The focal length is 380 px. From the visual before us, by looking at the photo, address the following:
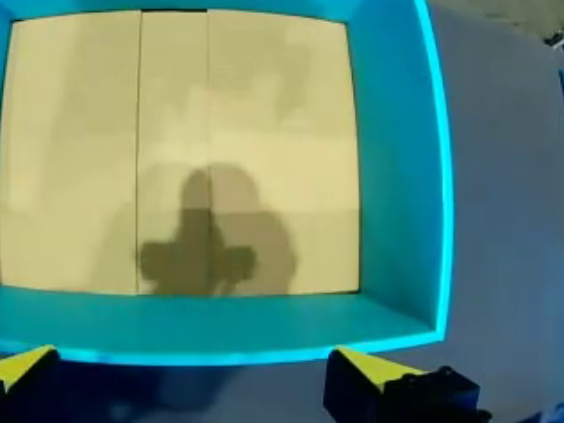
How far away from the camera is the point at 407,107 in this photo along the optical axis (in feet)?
0.90

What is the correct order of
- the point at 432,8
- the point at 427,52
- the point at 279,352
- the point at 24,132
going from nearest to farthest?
the point at 279,352, the point at 427,52, the point at 24,132, the point at 432,8

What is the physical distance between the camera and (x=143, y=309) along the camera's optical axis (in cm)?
27.9

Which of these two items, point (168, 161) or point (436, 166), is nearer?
point (436, 166)

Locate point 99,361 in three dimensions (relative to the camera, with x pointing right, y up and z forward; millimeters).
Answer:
(-101, -88, 186)

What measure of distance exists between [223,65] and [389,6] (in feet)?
0.54

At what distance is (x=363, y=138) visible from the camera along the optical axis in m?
0.36

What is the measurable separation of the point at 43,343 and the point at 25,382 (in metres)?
0.14

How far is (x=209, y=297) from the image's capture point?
0.34 m

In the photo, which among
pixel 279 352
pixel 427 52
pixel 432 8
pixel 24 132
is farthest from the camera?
pixel 432 8

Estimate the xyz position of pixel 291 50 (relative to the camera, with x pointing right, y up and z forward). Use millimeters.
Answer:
(15, 158, 352)

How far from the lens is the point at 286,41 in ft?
1.15

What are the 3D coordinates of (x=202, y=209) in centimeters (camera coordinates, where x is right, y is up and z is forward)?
(-7.1, 0.2, 33.3)

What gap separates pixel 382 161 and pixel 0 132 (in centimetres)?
36.1

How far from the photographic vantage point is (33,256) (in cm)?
29.5

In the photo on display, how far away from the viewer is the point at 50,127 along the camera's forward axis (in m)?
0.30

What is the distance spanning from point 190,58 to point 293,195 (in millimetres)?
163

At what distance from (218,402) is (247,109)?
0.943 ft

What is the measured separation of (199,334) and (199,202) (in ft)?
0.45

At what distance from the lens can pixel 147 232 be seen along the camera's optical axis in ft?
1.05

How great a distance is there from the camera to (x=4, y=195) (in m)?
0.29

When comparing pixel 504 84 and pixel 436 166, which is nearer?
pixel 436 166

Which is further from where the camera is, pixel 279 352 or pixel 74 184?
pixel 74 184
